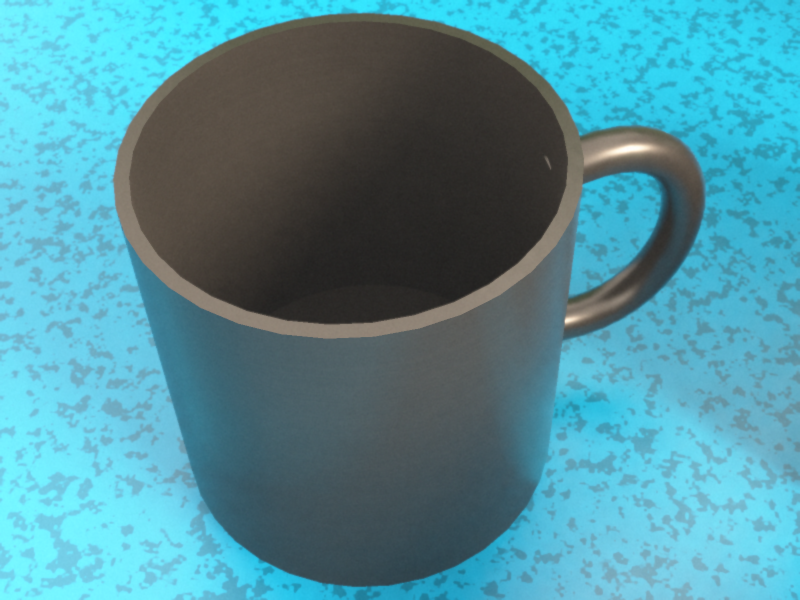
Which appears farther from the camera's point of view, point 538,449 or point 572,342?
point 572,342

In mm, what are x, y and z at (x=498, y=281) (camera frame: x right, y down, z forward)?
(17, -3, 207)

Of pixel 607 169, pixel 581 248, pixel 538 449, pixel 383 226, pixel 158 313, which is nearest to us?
pixel 158 313

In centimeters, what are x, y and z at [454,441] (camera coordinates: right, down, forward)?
(1.1, 2.7, 23.2)

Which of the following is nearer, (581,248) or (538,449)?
(538,449)

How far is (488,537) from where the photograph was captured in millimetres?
271

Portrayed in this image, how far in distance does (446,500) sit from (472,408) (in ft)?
0.098

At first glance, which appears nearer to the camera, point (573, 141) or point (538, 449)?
point (573, 141)

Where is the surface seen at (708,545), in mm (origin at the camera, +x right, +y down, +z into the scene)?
(71, 56, 273)

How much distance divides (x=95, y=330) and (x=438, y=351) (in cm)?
14.1

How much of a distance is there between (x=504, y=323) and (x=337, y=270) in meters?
0.109

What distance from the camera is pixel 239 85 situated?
25.8cm

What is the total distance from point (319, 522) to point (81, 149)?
169 mm

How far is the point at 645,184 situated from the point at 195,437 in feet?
0.535

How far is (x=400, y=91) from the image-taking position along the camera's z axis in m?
0.269

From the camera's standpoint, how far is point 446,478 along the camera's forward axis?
0.241 metres

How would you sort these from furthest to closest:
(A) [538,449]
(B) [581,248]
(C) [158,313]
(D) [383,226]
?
1. (B) [581,248]
2. (D) [383,226]
3. (A) [538,449]
4. (C) [158,313]

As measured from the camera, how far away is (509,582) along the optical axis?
0.269 metres

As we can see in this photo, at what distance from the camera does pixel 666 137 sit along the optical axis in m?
0.251

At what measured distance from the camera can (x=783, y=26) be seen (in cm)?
39.6

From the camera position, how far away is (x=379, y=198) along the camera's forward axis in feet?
0.972

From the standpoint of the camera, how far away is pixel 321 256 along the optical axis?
310mm
